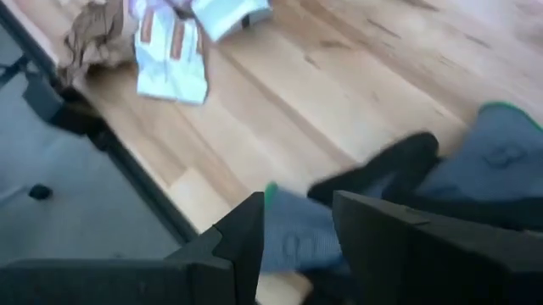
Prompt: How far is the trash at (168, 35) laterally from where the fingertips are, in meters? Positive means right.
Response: -0.114

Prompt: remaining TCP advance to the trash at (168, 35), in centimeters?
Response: 19.6

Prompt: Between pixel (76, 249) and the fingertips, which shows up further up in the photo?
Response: the fingertips

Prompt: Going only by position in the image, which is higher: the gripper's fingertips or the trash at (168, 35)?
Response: the trash at (168, 35)

